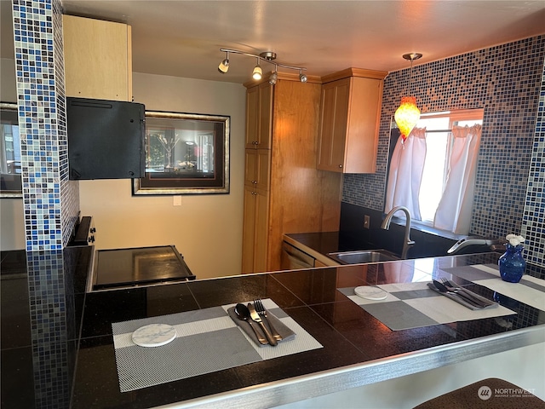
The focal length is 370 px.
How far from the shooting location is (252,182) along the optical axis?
3830mm

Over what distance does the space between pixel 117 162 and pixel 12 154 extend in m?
1.69

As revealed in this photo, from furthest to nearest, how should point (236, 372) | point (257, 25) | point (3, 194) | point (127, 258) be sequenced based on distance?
point (3, 194) → point (127, 258) → point (257, 25) → point (236, 372)

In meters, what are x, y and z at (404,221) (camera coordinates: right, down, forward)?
(1.07, 0.14, 3.01)

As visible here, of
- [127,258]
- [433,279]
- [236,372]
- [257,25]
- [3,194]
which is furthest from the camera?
[3,194]

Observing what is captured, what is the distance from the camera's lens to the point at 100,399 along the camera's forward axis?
832 millimetres

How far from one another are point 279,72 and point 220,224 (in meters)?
1.74

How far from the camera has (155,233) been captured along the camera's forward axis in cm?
384

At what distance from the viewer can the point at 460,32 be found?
2027mm

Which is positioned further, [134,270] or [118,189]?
[118,189]

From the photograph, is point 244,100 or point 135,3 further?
point 244,100

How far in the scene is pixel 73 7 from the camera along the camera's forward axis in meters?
1.86

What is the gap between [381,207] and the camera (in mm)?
3250

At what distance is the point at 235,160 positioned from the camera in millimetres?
4059

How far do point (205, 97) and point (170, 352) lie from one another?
3.24 metres

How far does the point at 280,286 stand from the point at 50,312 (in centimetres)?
83

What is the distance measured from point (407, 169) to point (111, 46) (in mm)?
2209

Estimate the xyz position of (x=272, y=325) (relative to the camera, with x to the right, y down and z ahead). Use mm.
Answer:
(1, 382, 1184)

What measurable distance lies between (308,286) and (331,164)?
6.27 feet

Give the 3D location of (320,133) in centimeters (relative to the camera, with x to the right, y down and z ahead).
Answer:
(45, -66, 346)

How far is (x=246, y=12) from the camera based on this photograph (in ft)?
6.04

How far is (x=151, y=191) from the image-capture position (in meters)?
3.76

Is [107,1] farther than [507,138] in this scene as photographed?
No
